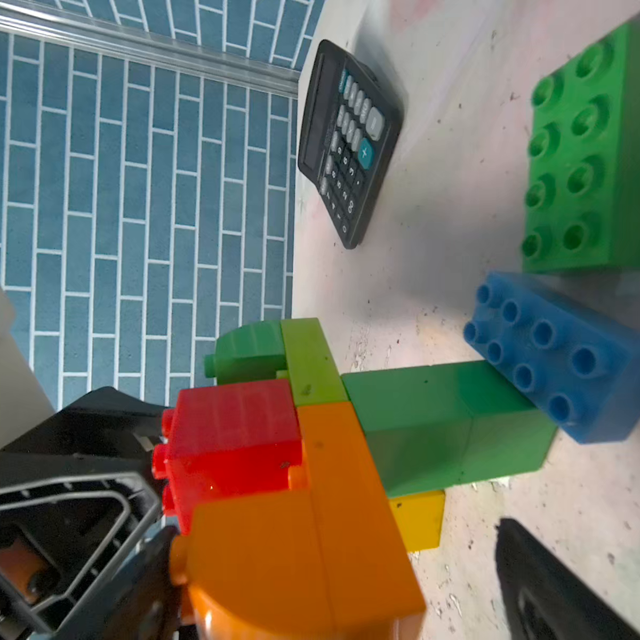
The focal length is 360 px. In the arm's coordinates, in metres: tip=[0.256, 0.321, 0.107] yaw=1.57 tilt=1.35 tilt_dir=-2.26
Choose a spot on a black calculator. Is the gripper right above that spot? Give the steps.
Black calculator: pixel (351, 116)
Where the gripper would land: (600, 512)
Gap right in the picture ≈ -0.157 m
Gap up in the picture ≈ 0.265 m
Picture right, in the arm's axes = (cos(yaw), sin(yaw)) = (cos(1.57), sin(1.57)) = (0.001, 1.000)
Picture up, in the arm's axes = (-sin(yaw), cos(yaw)) = (-1.000, 0.001)
Move = gap right × picture right + gap up × picture up = -0.157 × (0.001, 1.000) + 0.265 × (-1.000, 0.001) = (-0.265, -0.157) m
New position = tip + move = (0.256, 0.321) + (-0.265, -0.157) = (-0.009, 0.164) m
Length of the move = √((-0.265)² + (-0.157)²) = 0.308 m
Lined up (within 0.02 m)? 0.308 ≥ 0.02, so no
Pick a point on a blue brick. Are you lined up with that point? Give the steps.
Blue brick: pixel (586, 367)
Where the gripper would land: (600, 512)
Gap right in the picture ≈ 0.019 m, ignoring height (the point only appears left of the landing spot because of the viewpoint)
Gap up in the picture ≈ 0.042 m
Picture right, in the arm's axes = (cos(yaw), sin(yaw)) = (cos(1.57), sin(1.57)) = (0.001, 1.000)
Picture up, in the arm's axes = (-sin(yaw), cos(yaw)) = (-1.000, 0.001)
Move = gap right × picture right + gap up × picture up = 0.019 × (0.001, 1.000) + 0.042 × (-1.000, 0.001) = (-0.042, 0.019) m
New position = tip + move = (0.256, 0.321) + (-0.042, 0.019) = (0.214, 0.340) m
Length of the move = √((-0.042)² + 0.019²) = 0.046 m
Lined up (within 0.02 m)? 0.046 ≥ 0.02, so no
